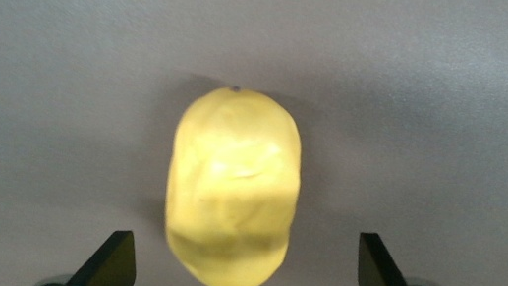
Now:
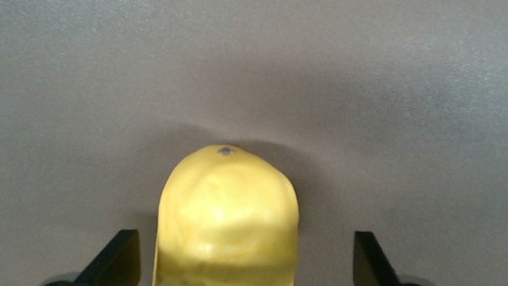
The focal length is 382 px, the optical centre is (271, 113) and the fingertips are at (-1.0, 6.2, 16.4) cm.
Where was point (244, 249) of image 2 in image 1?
[256, 171]
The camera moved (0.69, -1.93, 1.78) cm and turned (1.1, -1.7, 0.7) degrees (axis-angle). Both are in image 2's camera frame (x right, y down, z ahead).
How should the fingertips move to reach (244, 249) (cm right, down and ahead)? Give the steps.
In image 1: (256, 171)
Lens distortion: small
With the camera's turn undone = (256, 171) rotated by (-1.1, 1.7, -0.7) degrees = (268, 179)
Parallax in y = 179 - 249 = -70 px
Pixels from centre = 179 - 113 = 66 px
Depth = (focal length * move down - pixels from centre * move ahead) / parallax = (382 * (-1.93) - 66 * 1.78) / (-70) = (-737.26 - 117.48) / (-70) = -854.74 / (-70) = 12.2 cm
Right of the camera = (x - centre x) * depth / focal length = (244 - 271) * 12.2 / 382 = -0.9 cm
Down from the camera = (y - centre y) * depth / focal length = (249 - 113) * 12.2 / 382 = 4.3 cm
Offset = (right, down, depth) - fingertips = (-0.9, 4.3, 12.2) - (-1.0, 6.2, 16.4) = (0.1, -1.9, -4.2) cm
Between the fingers? no
